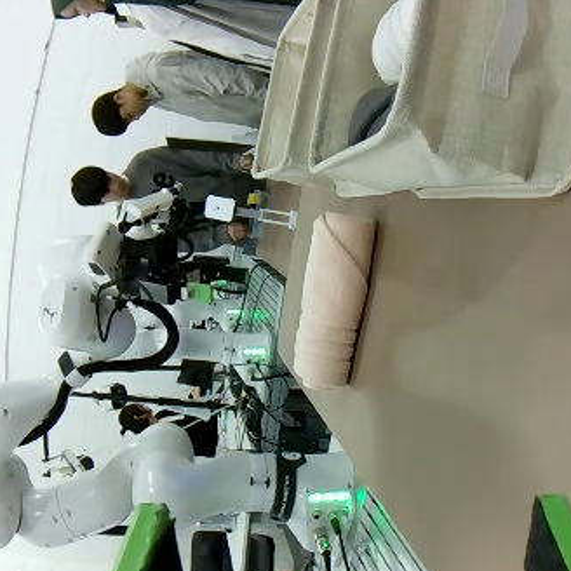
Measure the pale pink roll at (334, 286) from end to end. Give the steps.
True size ≈ 21.3 cm
Endpoints: (320, 388), (345, 214)
Size in the image = √((345 − 320)² + (388 − 214)²) = 176 px
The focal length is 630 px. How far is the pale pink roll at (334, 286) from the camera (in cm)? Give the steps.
Depth = focal length × true size ÷ size in the image = 630 × 21.3 ÷ 176 = 76.2 cm
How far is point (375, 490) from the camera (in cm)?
65.8
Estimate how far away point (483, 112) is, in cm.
36.2
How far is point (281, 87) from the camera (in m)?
0.862
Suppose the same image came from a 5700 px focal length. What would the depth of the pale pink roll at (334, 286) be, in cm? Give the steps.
Depth = focal length × true size ÷ size in the image = 5700 × 21.3 ÷ 176 = 689.8 cm
